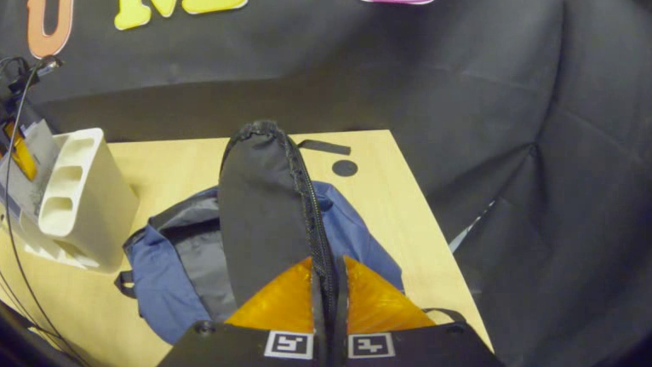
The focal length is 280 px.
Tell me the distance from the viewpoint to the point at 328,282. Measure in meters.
Approx. 0.120 meters.
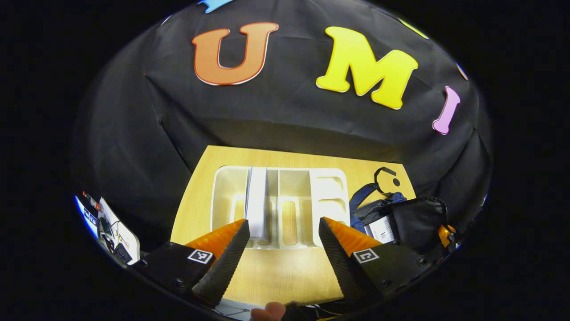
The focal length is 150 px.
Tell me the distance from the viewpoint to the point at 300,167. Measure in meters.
Approx. 0.563 meters.
